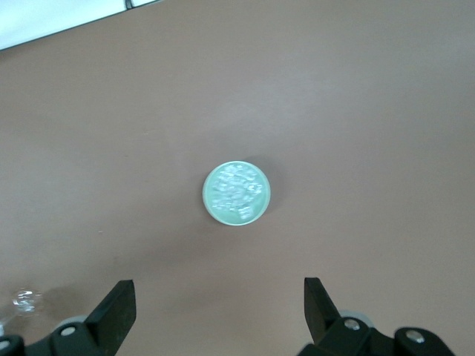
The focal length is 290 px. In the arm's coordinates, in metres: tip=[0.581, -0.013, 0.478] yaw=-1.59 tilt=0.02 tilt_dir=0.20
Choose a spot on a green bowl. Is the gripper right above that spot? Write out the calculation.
Green bowl: pixel (228, 215)
Where the gripper would land: (233, 187)
Error right in the image: about -0.012 m
Error up in the image: about -0.059 m
Image right, in the arm's axes = (cos(yaw), sin(yaw)) = (cos(-1.59), sin(-1.59)) = (-0.019, -1.000)
Image up, in the arm's axes = (-sin(yaw), cos(yaw)) = (1.000, -0.019)
Move = error right * image right + error up * image up = -0.012 * (-0.019, -1.000) + (-0.059) * (1.000, -0.019) = (-0.059, 0.013) m
Target = tip + move = (0.581, -0.013) + (-0.059, 0.013) = (0.522, 0.000) m
Distance to move = sqrt((-0.059)^2 + 0.013^2) = 0.060 m
Lined up (within 0.02 m)? 0.060 >= 0.02, so no
